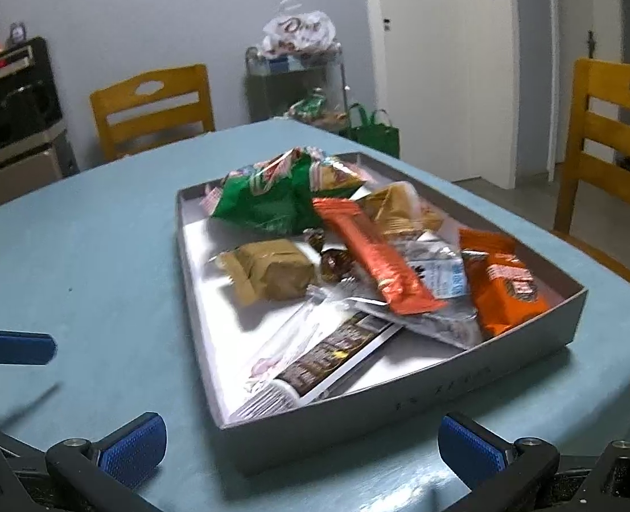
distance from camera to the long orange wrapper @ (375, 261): 0.2 m
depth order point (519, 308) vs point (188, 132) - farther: point (188, 132)
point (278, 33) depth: 1.4 m
